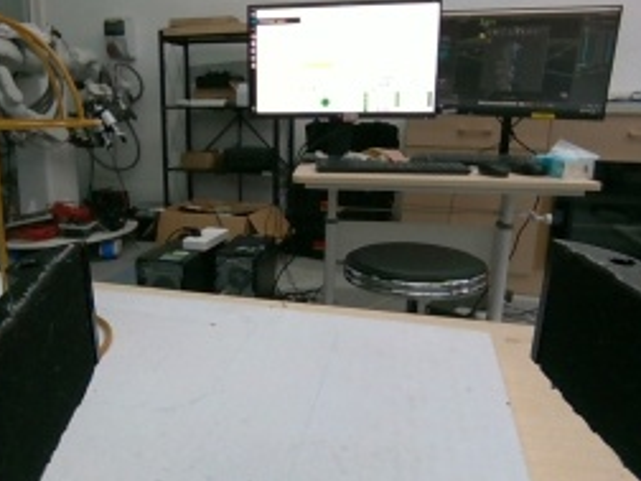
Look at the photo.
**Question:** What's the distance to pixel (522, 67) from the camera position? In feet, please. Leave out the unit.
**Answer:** 5.8

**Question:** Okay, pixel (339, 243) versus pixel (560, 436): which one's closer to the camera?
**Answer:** pixel (560, 436)

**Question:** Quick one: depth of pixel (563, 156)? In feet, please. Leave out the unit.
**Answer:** 5.2

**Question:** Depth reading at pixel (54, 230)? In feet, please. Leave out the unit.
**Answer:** 9.3

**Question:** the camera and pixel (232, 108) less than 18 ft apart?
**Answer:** yep

